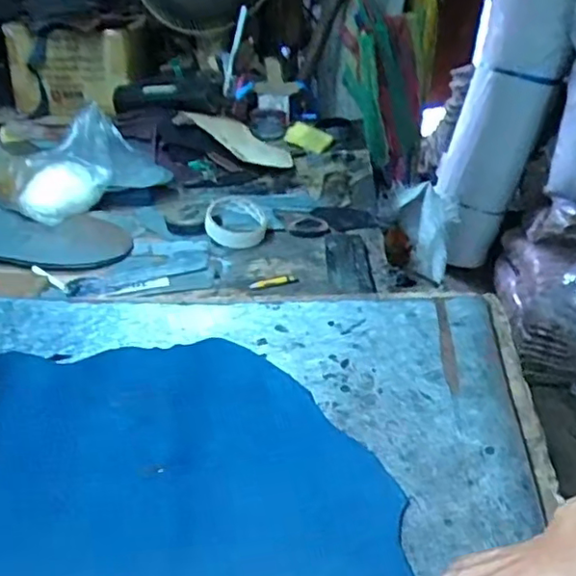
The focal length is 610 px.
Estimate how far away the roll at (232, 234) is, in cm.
86.9
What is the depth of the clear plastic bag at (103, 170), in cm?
96.8
